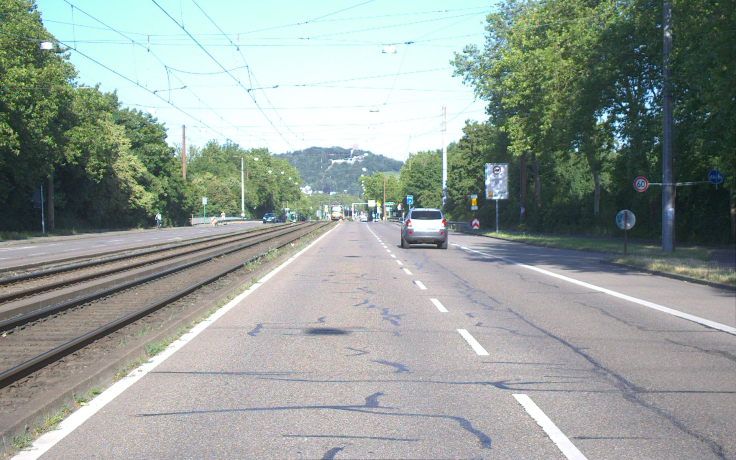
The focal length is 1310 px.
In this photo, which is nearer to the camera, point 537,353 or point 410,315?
point 537,353

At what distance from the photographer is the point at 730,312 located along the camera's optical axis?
20.2m

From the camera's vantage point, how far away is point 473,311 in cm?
1993

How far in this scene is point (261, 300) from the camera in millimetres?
21753

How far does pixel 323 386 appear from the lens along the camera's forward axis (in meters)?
11.4

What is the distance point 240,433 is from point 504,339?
7.16 m

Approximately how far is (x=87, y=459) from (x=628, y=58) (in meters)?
55.0

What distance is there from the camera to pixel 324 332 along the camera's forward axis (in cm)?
1634

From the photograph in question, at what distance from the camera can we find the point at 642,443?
28.6ft

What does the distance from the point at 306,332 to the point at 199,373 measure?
4.29 m

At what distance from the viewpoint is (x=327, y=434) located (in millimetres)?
8945

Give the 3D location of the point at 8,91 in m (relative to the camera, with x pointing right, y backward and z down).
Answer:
(-20.89, -76.85, -7.78)

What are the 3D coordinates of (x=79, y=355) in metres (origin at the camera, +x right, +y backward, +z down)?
(-3.14, -14.46, 1.42)

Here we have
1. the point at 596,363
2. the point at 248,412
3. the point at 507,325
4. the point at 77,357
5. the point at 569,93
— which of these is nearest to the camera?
the point at 248,412

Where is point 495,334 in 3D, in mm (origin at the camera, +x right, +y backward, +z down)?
(1610, -16257, 1338)

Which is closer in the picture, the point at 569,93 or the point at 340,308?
the point at 340,308

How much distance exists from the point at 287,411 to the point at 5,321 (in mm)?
10328

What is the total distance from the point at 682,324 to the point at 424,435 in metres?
10.1

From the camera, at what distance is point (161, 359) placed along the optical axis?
515 inches

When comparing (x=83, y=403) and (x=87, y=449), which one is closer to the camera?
(x=87, y=449)

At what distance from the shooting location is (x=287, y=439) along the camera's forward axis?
346 inches

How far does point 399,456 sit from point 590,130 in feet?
208

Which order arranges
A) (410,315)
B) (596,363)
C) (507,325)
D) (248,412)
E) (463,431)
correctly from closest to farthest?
(463,431) → (248,412) → (596,363) → (507,325) → (410,315)
